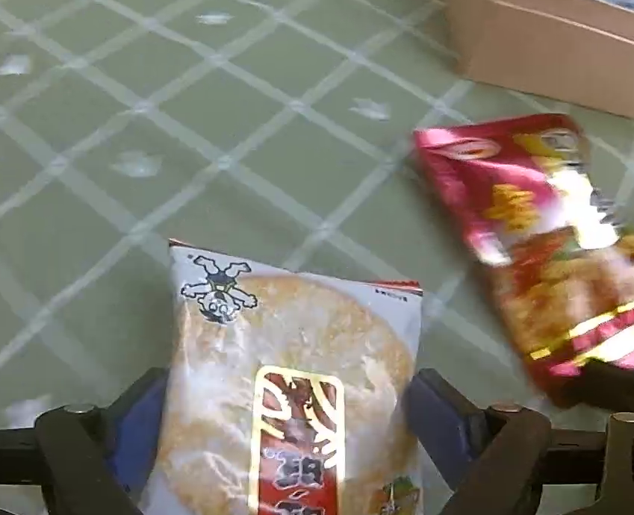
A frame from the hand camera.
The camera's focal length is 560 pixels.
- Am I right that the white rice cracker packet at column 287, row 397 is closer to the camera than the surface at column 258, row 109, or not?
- yes
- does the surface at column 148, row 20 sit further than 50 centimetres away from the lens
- no
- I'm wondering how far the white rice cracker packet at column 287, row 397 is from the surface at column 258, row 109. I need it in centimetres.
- 14 centimetres
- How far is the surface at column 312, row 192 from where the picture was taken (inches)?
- 9 inches
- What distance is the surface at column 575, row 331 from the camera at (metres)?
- 0.19 metres
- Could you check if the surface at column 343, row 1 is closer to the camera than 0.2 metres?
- no
